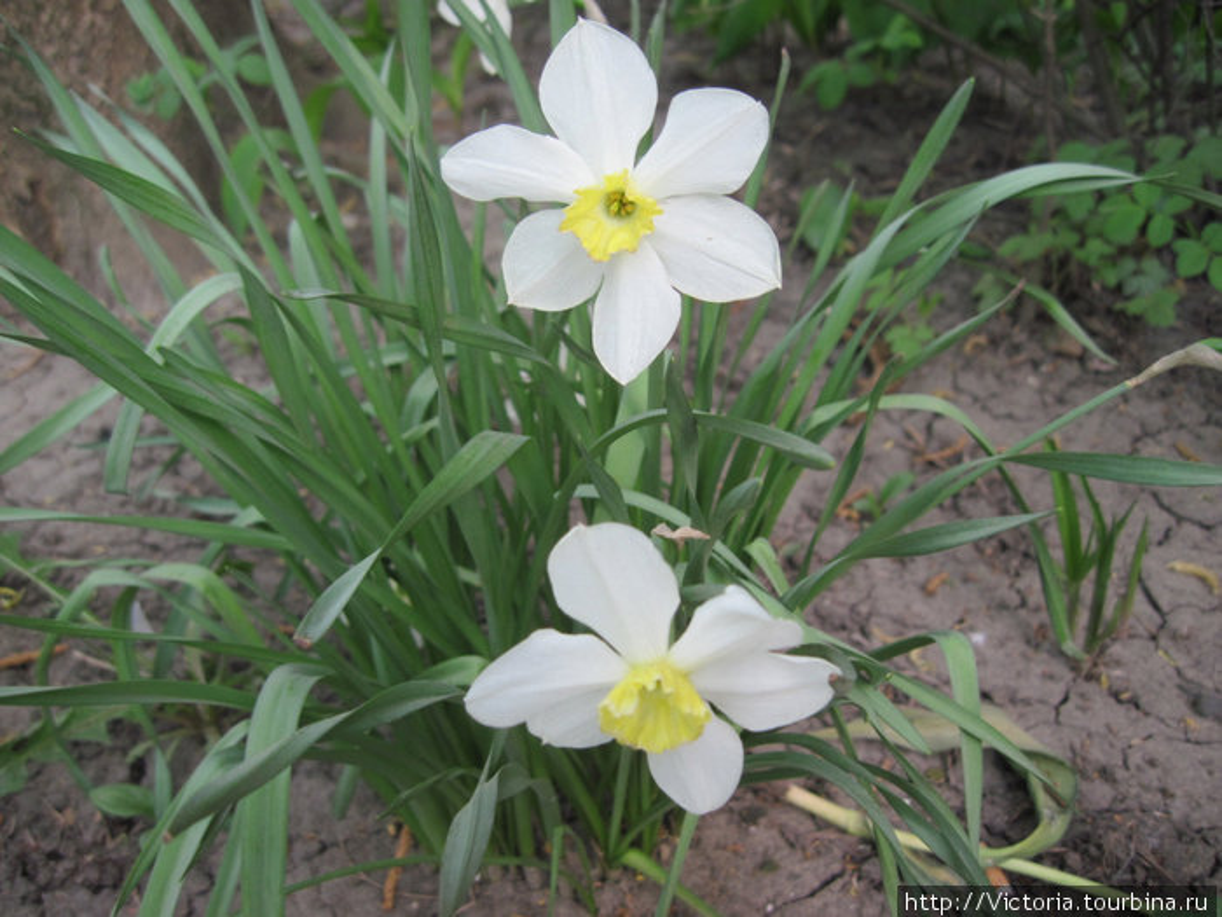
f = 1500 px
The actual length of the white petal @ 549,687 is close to 30 mm.
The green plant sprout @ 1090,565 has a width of 27 mm.
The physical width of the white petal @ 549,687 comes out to 22 mm.
